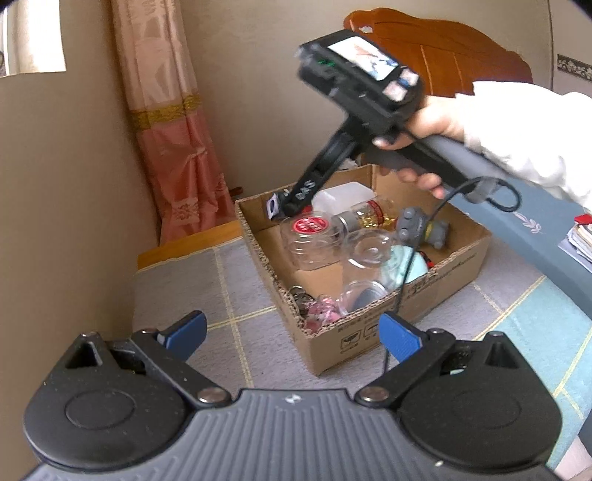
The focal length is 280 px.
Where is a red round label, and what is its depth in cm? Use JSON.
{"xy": [313, 224], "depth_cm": 33.7}
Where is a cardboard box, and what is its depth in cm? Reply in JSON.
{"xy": [340, 341], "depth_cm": 21.6}
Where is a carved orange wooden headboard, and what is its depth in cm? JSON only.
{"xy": [451, 56], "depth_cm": 98.7}
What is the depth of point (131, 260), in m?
0.51
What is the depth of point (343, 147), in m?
0.19
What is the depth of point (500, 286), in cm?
29.3
